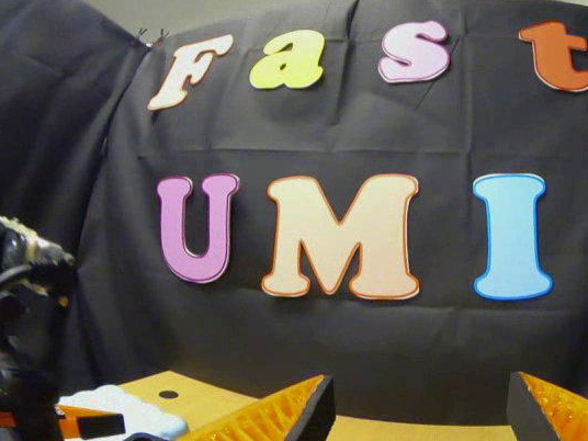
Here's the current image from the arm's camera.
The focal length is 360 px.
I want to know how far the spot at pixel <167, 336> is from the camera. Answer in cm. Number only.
105.0
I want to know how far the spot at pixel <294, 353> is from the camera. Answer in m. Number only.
0.843
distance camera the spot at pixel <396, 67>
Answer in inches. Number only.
34.5
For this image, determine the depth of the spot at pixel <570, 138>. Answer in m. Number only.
0.624
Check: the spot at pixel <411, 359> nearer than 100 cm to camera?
Yes.
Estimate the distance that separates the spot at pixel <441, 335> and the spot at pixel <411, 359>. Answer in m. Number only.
0.098
